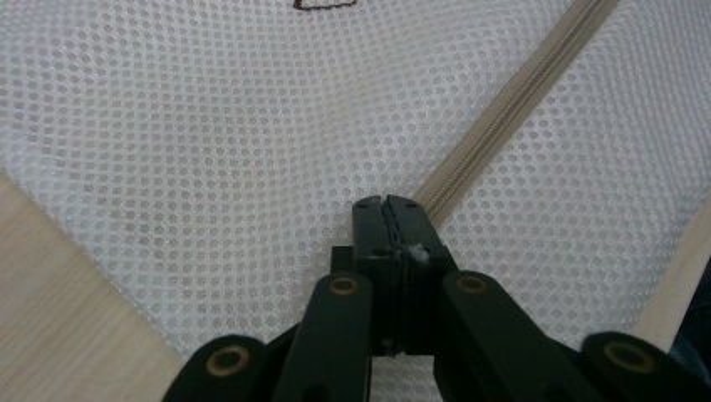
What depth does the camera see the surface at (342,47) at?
Estimated at 0.16 metres.
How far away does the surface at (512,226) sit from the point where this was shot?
The camera is 0.12 metres from the surface at (512,226).
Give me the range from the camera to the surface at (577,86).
Approximately 0.15 metres.
